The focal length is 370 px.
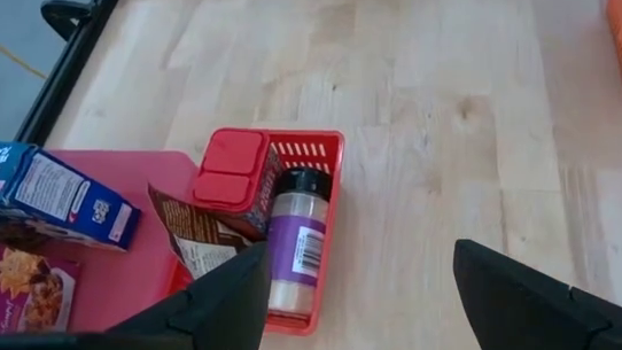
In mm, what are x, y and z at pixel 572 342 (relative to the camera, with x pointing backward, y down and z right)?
(-59, 28, 44)

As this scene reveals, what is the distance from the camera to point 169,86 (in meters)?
0.443

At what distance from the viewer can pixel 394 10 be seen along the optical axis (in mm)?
422

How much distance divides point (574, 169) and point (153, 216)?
0.378m

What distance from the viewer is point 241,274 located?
82 millimetres

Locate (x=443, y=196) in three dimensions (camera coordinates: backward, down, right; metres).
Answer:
(-0.310, 0.019, 0.113)

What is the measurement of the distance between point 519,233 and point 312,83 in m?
0.245

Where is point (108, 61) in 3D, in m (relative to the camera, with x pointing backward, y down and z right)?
(-0.488, -0.145, -0.259)

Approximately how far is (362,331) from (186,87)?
0.326 m

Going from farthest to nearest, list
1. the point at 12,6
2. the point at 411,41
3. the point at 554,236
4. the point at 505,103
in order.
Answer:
the point at 12,6
the point at 411,41
the point at 505,103
the point at 554,236

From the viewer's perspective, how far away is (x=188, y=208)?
250 mm

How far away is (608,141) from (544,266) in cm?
12.7

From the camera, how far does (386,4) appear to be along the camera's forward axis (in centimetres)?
43.0

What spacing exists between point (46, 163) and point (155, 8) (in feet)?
1.086

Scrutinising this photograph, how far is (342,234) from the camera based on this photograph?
31.4 centimetres

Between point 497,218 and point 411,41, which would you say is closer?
point 497,218

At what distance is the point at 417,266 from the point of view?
0.946 ft

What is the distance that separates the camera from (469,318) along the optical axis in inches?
3.70

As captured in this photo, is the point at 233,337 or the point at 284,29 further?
the point at 284,29

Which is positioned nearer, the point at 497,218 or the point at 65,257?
the point at 497,218

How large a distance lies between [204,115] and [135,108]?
91mm

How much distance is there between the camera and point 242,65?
0.432 meters

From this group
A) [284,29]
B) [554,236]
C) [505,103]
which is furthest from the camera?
[284,29]
